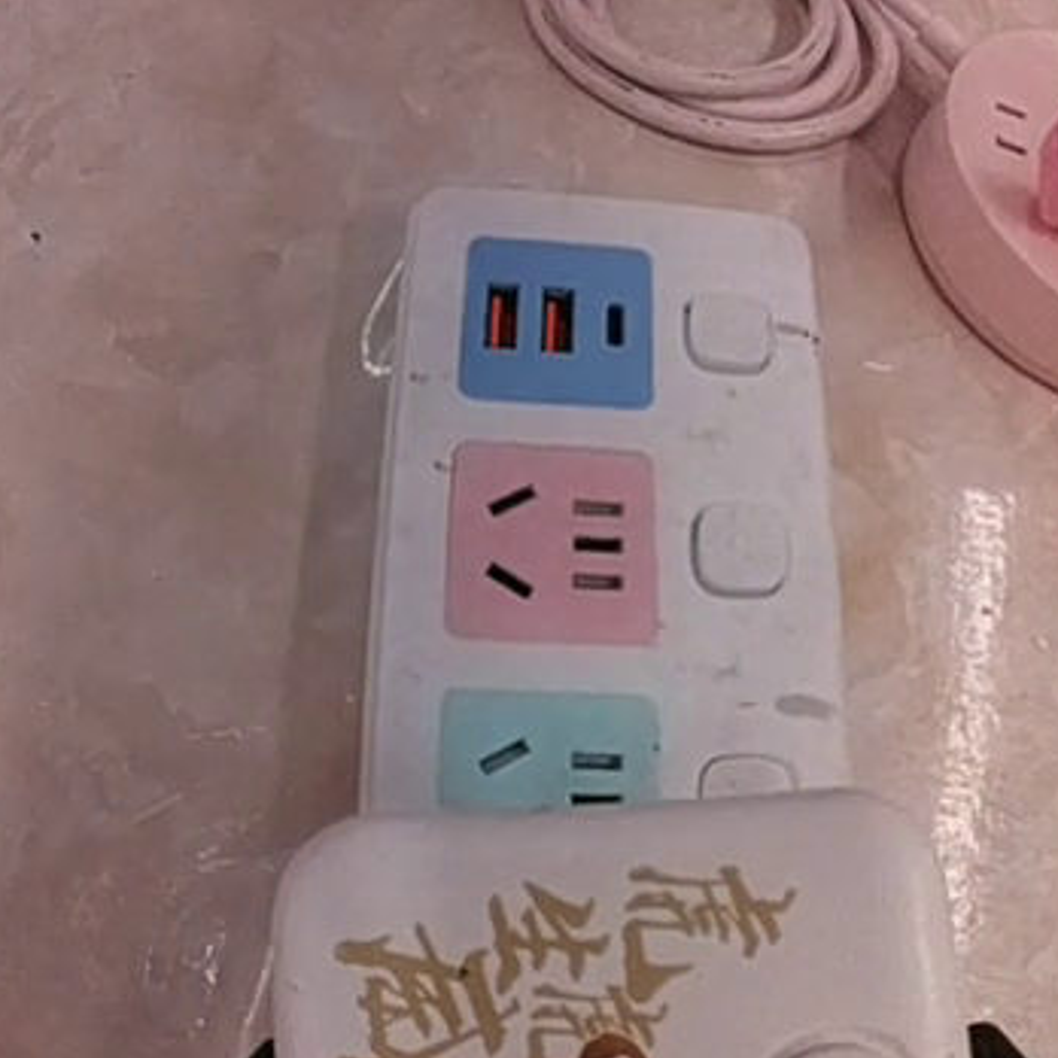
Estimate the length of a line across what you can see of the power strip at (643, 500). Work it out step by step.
Real span ≈ 7.6 cm
Endpoints: (378, 500), (828, 500)
Span in the image = 828 - 378 = 450 px
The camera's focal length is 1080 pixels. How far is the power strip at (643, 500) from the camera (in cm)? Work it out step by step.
Distance from the camera = focal length × real span / span in the image = 1080 × 7.6 / 450 = 18.2 cm
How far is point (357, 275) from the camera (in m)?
0.220
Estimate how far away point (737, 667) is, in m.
0.171
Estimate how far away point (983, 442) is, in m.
0.231
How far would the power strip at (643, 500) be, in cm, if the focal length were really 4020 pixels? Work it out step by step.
Distance from the camera = focal length × real span / span in the image = 4020 × 7.6 / 450 = 67.9 cm
